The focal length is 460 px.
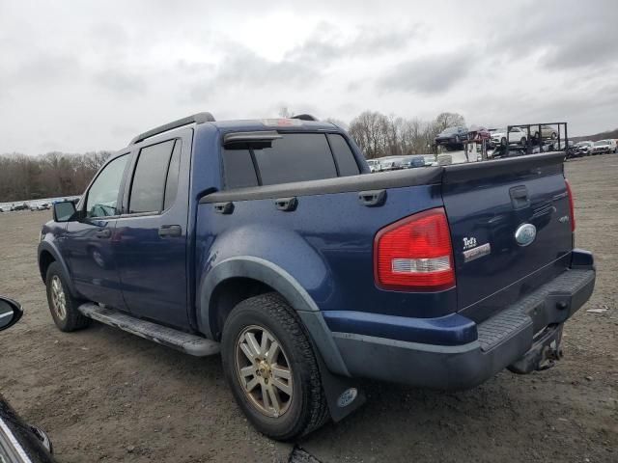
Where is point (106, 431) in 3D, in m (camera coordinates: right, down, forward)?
(-1.35, 1.34, 3.06)

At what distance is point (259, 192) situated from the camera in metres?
2.68

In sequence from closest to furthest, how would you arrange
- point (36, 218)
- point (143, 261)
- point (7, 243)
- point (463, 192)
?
1. point (463, 192)
2. point (143, 261)
3. point (7, 243)
4. point (36, 218)

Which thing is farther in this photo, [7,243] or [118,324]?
[7,243]

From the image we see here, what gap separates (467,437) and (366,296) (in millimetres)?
1187

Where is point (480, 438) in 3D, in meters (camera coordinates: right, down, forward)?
(0.99, 1.19, 2.64)

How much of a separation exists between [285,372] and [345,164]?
2120 millimetres

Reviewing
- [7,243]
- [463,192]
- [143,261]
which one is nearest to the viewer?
[463,192]

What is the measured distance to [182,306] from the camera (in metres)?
3.29

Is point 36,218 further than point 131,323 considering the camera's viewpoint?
Yes

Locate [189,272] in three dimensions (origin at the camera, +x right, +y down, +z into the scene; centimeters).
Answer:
(-82, 28, 316)

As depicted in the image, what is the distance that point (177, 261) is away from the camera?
10.6 ft

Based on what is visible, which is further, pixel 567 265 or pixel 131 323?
pixel 131 323

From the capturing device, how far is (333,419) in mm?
2475

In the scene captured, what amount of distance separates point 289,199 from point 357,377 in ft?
3.30

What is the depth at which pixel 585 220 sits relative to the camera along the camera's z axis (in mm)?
10023

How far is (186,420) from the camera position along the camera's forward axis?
312 cm

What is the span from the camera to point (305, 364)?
2439mm

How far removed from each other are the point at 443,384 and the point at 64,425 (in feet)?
8.69

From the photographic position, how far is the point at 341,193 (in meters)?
2.27

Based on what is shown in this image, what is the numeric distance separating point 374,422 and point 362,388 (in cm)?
46

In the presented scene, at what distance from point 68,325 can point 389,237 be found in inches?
178

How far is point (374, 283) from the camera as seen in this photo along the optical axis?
2166 millimetres
